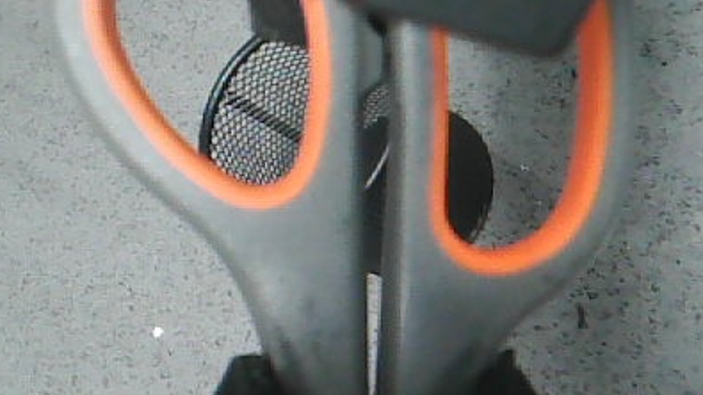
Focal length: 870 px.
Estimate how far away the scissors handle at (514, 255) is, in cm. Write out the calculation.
Physical size: about 2.6 cm
Opposite edges: (386, 250), (590, 258)
Size in pixels = sqrt((590 - 386)^2 + (258 - 250)^2) = 204 px
Depth = focal length * physical size / size in pixels = 870 * 2.6 / 204 = 11.1 cm
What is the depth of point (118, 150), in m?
0.104
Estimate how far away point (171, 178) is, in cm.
10.5
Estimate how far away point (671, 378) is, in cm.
32.2
